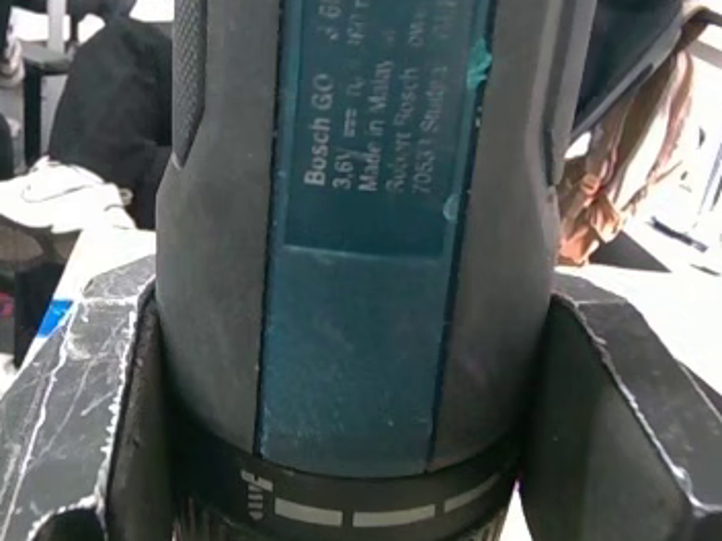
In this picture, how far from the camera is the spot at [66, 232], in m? 0.987 metres.
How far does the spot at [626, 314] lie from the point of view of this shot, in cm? 7.6 centimetres or so.
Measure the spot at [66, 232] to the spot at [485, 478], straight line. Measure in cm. Around 98.8 centimetres, point to point.
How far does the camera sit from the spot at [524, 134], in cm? About 6.3 centimetres from the camera.
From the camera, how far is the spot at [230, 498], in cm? Looks like 7.6 centimetres.
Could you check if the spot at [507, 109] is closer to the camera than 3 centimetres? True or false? False
